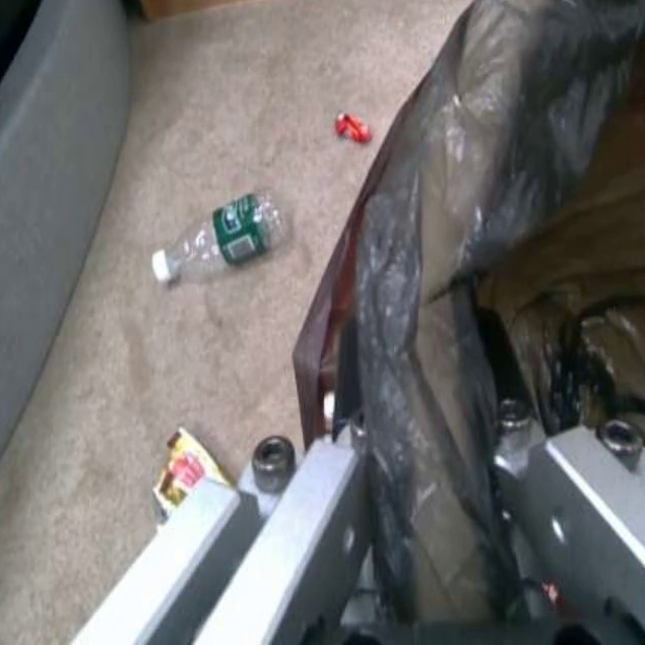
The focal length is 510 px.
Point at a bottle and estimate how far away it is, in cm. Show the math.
Location: (246, 227)
Edge pixels: (154, 274), (280, 211)
Size in pixels = sqrt((280 - 154)^2 + (274 - 211)^2) = 141 px
True size ≈ 18.6 cm
Distance from the camera = focal length * true size / size in pixels = 510 * 18.6 / 141 = 67.3 cm
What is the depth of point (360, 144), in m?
0.791
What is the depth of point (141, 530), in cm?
56.7
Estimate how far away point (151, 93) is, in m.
0.956
